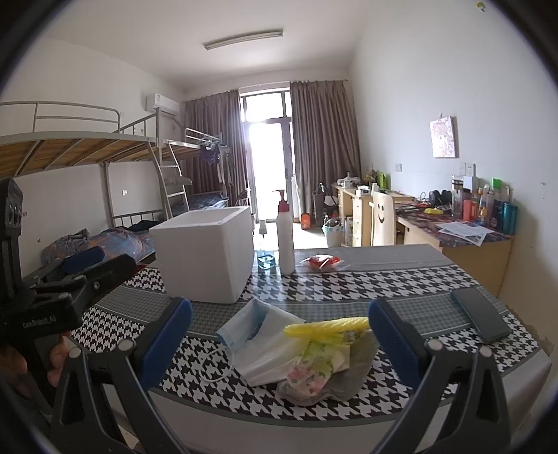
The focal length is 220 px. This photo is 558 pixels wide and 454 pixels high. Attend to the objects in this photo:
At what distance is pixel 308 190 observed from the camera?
12.343 ft

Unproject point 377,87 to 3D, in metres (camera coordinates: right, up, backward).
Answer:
(1.259, 1.925, -2.016)

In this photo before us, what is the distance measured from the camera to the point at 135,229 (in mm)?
1799

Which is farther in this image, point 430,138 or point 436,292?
point 430,138

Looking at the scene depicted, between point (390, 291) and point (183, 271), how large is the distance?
415mm

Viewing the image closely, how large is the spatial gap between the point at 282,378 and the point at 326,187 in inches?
146.69

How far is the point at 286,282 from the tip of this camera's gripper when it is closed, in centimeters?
34.8

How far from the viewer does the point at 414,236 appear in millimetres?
856

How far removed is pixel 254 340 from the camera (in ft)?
0.94

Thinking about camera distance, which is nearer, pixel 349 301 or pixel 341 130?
pixel 349 301

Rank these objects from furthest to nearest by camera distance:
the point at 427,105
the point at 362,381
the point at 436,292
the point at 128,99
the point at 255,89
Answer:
1. the point at 255,89
2. the point at 128,99
3. the point at 427,105
4. the point at 436,292
5. the point at 362,381

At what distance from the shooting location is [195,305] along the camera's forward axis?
39.3 cm

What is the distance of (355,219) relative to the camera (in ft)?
6.79

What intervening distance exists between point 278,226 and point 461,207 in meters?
1.11

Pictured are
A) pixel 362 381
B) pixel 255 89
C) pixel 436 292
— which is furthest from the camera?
pixel 255 89

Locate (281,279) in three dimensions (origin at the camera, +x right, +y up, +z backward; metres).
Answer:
(0.004, -0.094, -0.480)

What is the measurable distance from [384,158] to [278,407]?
2822 millimetres

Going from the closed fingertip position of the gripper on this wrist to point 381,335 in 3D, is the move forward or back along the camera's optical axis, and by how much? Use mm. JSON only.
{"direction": "back", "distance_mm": 44}

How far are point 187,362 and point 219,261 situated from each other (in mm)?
183

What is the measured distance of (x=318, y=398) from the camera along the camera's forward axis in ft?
0.60

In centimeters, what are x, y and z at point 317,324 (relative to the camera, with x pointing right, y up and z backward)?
(4.3, -9.8, -22.7)

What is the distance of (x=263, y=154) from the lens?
384.0 cm

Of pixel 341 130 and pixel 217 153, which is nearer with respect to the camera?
pixel 217 153

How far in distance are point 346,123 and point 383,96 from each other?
4.757ft

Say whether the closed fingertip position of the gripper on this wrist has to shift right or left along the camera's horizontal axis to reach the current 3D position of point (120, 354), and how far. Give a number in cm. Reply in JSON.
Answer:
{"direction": "left", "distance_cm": 5.9}

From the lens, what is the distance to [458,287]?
339 mm

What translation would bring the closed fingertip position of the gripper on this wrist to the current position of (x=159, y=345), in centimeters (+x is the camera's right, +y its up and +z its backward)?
(-4.9, -0.7, 6.1)
